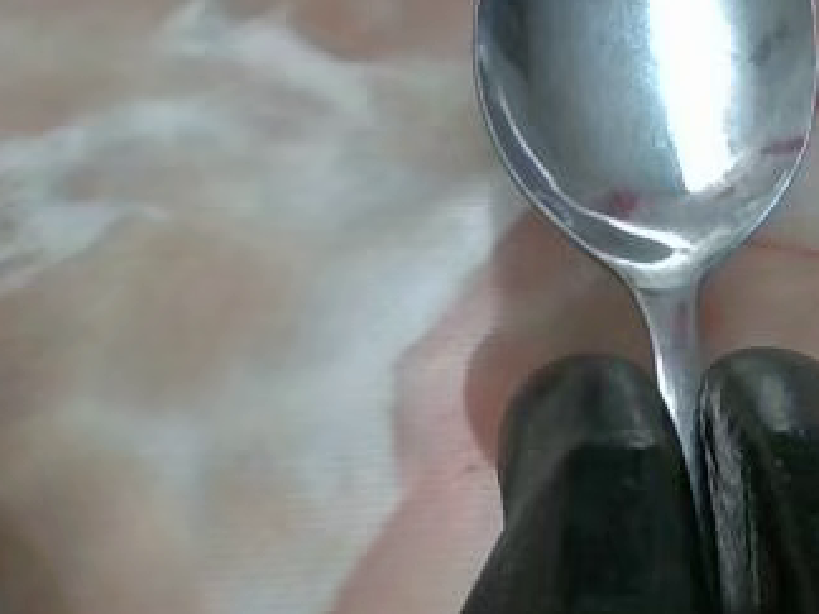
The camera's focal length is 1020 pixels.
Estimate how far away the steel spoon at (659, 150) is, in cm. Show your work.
True span ≈ 3.8 cm
Edges: (482, 102), (786, 185)
Span in pixels = √((786 − 482)² + (185 − 102)²) = 315 px
Distance from the camera = focal length × true span ÷ span in pixels = 1020 × 3.8 ÷ 315 = 12.3 cm
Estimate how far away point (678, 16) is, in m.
0.119
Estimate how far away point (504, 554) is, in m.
0.071
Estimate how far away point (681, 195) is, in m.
0.120
